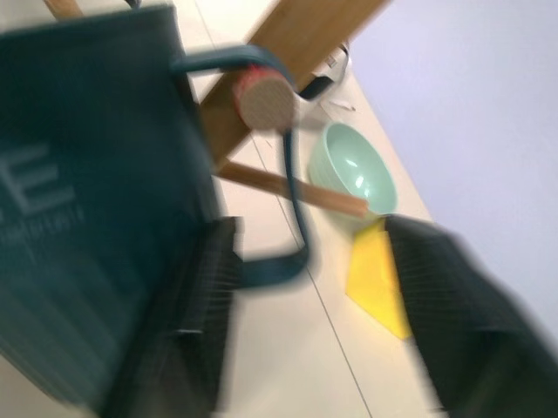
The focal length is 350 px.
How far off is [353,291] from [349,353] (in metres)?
0.059

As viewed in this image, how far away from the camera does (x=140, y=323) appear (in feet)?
0.211

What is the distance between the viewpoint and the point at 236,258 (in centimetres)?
9.0

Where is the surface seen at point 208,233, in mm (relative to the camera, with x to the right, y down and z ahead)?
(-17, 6, 88)

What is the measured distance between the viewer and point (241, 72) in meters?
0.090

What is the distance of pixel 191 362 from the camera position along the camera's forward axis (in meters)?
0.061

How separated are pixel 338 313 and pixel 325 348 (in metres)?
0.040

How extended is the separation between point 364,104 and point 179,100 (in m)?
0.627

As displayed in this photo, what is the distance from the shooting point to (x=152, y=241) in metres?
0.075

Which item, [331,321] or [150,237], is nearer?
[150,237]

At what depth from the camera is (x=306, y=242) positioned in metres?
0.095

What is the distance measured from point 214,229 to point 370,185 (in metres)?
0.366

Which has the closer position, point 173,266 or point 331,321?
point 173,266

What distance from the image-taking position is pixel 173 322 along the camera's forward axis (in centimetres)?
6.1

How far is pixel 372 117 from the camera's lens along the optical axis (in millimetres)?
649

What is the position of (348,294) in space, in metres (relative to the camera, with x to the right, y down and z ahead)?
(0.072, 0.084, 0.335)

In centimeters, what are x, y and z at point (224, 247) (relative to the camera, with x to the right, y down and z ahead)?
(-1.2, 0.9, 8.1)

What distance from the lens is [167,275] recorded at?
2.97 inches

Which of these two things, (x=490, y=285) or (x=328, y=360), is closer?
(x=490, y=285)

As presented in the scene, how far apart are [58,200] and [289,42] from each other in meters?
0.067

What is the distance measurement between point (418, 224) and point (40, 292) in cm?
8.9
